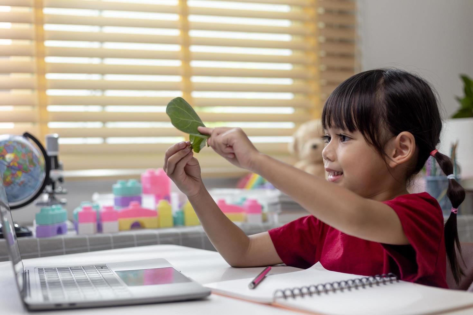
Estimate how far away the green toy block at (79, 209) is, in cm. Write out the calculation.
Opposite edges: (72, 212), (99, 212)
Physical size ≈ 7.4 cm
Apparent size = 99 − 72 = 27 px
Focal length ≈ 490 px
Depth = focal length × physical size / apparent size = 490 × 7.4 / 27 = 134.3 cm
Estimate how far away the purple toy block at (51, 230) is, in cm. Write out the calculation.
Opposite edges: (35, 231), (67, 228)
Physical size ≈ 8.3 cm
Apparent size = √((67 − 35)² + (231 − 228)²) = 32 px
Depth = focal length × physical size / apparent size = 490 × 8.3 / 32 = 127.1 cm
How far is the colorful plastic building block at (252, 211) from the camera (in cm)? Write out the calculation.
Opposite edges: (253, 198), (253, 223)
Physical size ≈ 7.6 cm
Apparent size = 223 − 198 = 25 px
Depth = focal length × physical size / apparent size = 490 × 7.6 / 25 = 149.0 cm
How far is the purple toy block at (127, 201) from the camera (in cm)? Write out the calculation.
Opposite edges: (114, 202), (141, 201)
Physical size ≈ 8.4 cm
Apparent size = √((141 − 114)² + (202 − 201)²) = 27 px
Depth = focal length × physical size / apparent size = 490 × 8.4 / 27 = 152.4 cm
